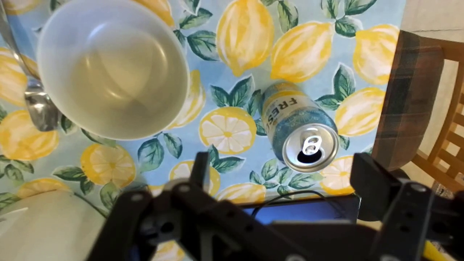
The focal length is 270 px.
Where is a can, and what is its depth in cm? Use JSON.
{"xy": [300, 127], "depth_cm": 23.9}
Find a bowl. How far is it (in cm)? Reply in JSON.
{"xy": [111, 62], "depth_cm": 31.2}
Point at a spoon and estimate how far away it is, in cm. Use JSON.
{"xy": [44, 112], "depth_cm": 32.1}
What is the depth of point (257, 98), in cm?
35.2
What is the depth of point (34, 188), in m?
0.389
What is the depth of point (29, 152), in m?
0.364
